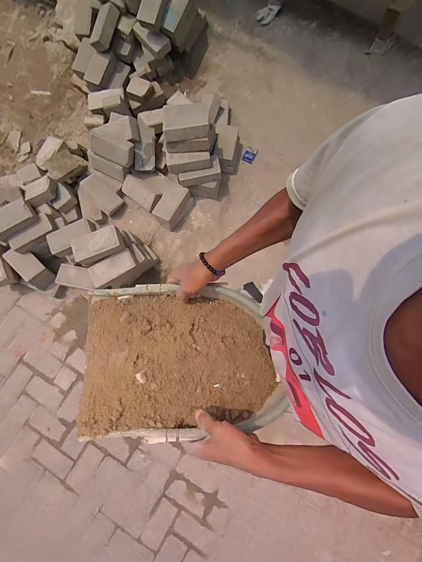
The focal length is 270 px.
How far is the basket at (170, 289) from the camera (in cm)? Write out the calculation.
Edge pixels: (89, 293), (286, 411)
True span ~ 44.9 cm
Apparent span = sqrt((286 - 89)**2 + (411 - 293)**2) = 230 px
Depth = focal length * true span / apparent span = 270 * 44.9 / 230 = 52.7 cm
